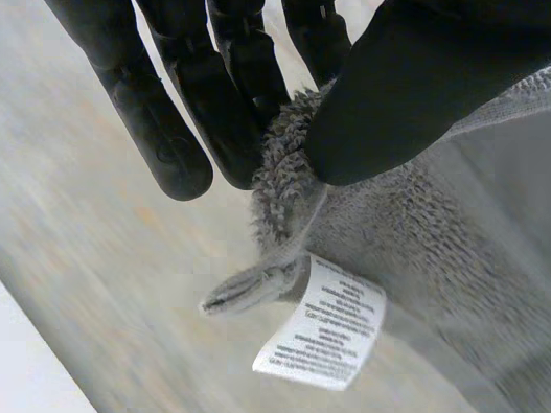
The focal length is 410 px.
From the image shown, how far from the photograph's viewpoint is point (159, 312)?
0.598 metres

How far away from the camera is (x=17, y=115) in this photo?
0.674 m

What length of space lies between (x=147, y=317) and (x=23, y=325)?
16.9 cm

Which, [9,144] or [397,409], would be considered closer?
[397,409]

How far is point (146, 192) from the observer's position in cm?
63.2

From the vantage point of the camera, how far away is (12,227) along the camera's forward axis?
0.638m

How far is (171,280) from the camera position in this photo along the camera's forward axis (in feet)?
1.983

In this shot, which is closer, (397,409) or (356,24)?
(397,409)

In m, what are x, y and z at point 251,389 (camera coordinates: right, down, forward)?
(-0.032, 0.250, 0.568)

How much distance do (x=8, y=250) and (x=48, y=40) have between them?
352 mm

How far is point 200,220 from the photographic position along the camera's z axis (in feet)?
2.027

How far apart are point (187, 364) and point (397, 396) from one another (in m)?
0.290

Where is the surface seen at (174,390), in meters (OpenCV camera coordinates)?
(-0.139, 0.253, 0.576)

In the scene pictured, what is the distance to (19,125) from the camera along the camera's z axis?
2.197 ft

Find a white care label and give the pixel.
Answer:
(322, 323)

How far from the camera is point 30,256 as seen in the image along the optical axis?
62.8cm

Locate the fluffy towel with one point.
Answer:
(419,242)

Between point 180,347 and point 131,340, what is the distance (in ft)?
0.235
